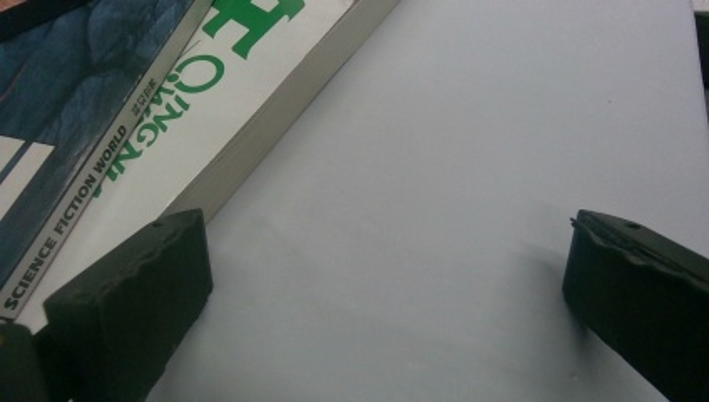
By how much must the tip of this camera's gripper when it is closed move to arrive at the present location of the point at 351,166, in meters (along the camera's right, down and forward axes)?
(-0.009, -0.019, 0.001)

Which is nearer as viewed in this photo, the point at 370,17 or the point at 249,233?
the point at 249,233

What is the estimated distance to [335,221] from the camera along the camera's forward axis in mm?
105

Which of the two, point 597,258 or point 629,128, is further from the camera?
point 629,128

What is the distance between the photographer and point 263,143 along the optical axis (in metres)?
0.11

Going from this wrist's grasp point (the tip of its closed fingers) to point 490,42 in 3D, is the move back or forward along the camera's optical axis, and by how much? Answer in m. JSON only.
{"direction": "forward", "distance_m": 0.027}

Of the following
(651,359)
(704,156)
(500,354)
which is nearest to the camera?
(651,359)

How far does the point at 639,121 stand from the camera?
0.404 feet

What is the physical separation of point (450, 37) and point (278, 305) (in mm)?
117

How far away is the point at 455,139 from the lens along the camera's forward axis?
0.12m

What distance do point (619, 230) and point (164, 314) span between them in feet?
0.29

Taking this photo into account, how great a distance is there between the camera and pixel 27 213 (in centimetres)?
7.7

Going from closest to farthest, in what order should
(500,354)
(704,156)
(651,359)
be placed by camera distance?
1. (651,359)
2. (500,354)
3. (704,156)

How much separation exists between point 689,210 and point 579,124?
4.0 centimetres

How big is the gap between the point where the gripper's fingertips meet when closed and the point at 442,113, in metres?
0.04

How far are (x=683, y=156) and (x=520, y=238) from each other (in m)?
0.07

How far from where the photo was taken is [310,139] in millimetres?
118

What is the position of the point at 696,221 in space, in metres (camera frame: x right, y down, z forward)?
(0.101, 0.006, 0.106)

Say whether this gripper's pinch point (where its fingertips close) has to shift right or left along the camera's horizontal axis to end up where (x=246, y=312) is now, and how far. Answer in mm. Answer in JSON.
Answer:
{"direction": "left", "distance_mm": 36}

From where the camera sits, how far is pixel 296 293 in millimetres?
95

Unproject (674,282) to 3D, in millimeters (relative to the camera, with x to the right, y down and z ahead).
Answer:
(53, 13, 60)

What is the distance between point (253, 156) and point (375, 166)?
3.7cm

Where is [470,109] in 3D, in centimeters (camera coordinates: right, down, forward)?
(4.0, -3.2, 12.4)

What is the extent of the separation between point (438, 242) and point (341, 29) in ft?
0.25

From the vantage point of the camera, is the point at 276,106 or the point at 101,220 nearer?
the point at 101,220

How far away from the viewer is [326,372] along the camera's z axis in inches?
3.40

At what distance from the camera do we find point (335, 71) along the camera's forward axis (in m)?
0.13
